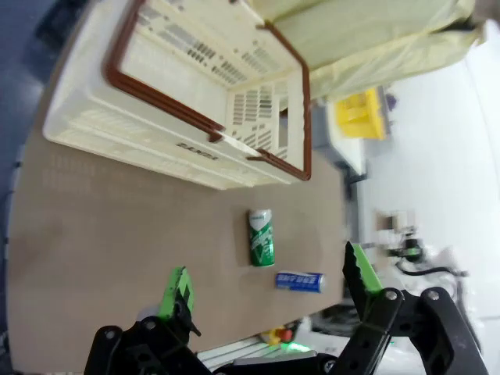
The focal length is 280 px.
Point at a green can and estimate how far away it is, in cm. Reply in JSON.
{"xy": [262, 237], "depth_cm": 63.6}
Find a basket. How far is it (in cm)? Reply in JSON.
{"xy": [141, 141], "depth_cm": 32.3}
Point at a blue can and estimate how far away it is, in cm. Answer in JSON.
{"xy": [301, 280], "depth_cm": 69.6}
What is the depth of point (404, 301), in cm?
9.5
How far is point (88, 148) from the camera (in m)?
0.353
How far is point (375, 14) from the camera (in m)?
0.564
